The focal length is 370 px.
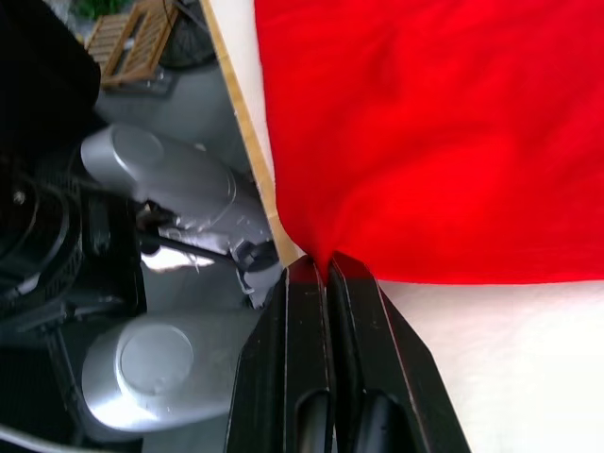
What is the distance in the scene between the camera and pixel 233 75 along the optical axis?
251 millimetres

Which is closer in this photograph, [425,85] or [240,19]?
[425,85]

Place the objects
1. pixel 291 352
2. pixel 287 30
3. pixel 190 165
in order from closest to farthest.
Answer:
pixel 291 352, pixel 287 30, pixel 190 165

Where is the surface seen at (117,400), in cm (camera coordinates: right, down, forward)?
(-12.9, 12.3, 25.5)

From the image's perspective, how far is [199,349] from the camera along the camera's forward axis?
0.293m

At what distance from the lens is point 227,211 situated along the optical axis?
531 millimetres

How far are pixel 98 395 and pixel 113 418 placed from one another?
0.063ft

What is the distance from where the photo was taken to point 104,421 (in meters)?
0.246

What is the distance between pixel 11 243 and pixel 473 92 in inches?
10.85

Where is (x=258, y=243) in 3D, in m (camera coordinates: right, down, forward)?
(-0.074, 0.032, 0.624)

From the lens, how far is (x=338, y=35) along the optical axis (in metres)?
0.218

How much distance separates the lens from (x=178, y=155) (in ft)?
1.470

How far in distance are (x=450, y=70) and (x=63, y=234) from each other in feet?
0.865

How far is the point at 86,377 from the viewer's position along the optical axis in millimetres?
253

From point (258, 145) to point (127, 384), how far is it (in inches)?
7.82

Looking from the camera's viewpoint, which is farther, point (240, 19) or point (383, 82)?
point (240, 19)

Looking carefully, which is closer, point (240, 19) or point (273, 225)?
point (273, 225)

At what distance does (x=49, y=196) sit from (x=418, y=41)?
0.261 m

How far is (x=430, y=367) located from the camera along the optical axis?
62 millimetres

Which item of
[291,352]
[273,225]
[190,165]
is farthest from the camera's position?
[190,165]

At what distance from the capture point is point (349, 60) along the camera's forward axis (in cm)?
20.3

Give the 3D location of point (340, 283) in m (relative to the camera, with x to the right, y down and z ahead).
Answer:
(0.008, 0.012, 0.075)

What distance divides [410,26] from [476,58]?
0.148 ft
